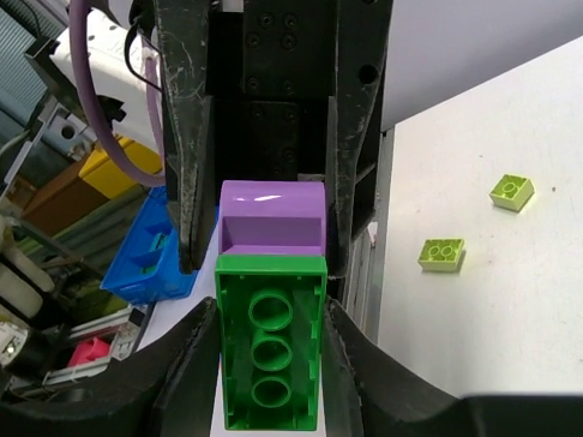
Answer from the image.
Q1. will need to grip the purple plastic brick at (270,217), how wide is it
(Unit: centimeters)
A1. 2.2

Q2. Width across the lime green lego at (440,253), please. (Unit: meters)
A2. 0.049

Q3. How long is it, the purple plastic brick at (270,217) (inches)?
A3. 1.2

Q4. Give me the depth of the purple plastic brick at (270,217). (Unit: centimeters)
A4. 13.8

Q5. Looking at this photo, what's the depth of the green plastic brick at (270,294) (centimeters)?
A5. 13.6

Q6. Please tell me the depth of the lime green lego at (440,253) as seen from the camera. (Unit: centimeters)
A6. 52.8

